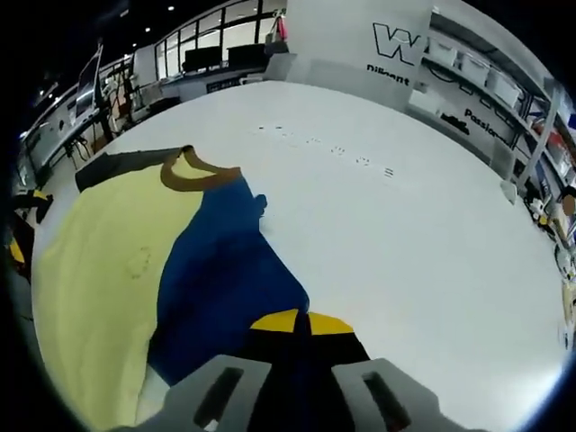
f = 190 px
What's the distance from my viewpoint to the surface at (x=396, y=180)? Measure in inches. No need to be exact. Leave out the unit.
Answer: 9
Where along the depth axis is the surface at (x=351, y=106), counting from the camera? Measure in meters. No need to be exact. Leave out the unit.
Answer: 0.49
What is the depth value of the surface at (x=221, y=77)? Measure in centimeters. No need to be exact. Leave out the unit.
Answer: 147
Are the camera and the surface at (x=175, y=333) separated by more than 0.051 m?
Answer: Yes.
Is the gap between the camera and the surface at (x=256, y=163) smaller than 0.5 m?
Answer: Yes.
